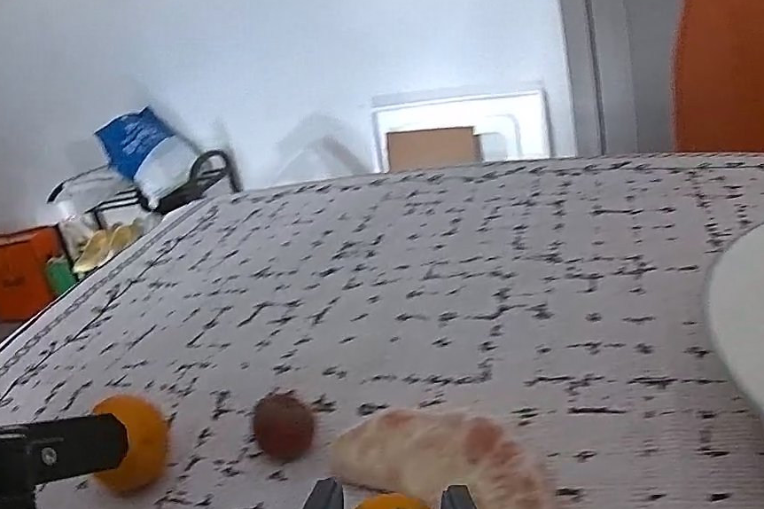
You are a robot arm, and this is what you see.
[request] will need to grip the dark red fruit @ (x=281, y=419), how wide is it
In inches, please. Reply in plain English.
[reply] Looks like 0.9 inches.
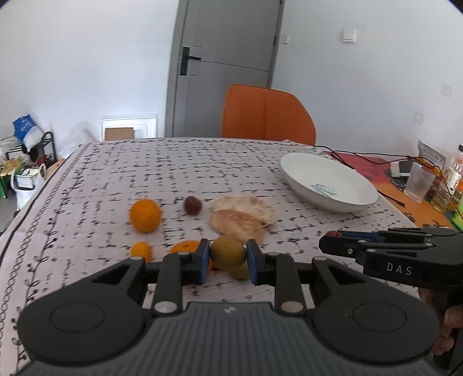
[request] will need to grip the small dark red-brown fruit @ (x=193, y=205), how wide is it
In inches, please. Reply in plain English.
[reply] Looks like 0.9 inches.
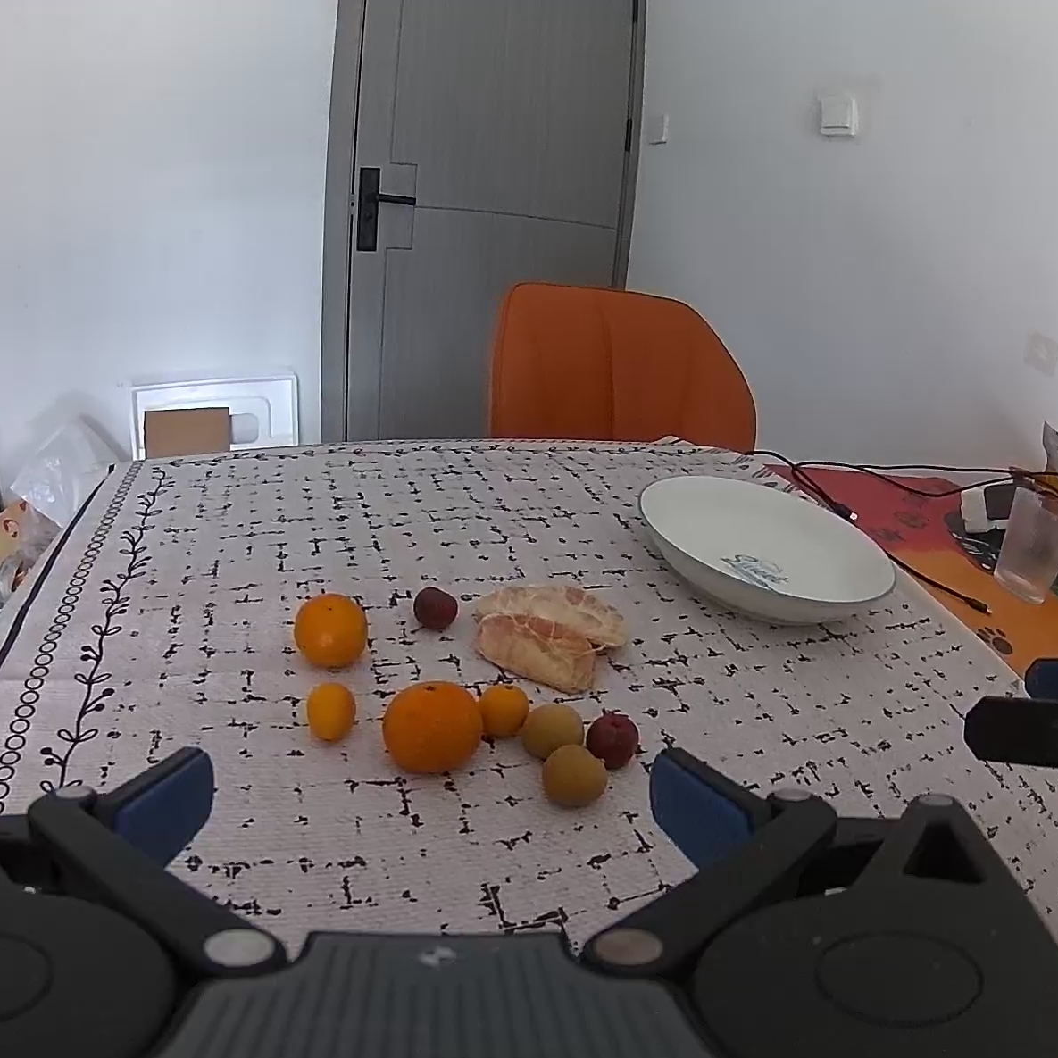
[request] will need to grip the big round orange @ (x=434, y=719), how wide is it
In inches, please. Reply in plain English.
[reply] Looks like 1.7 inches.
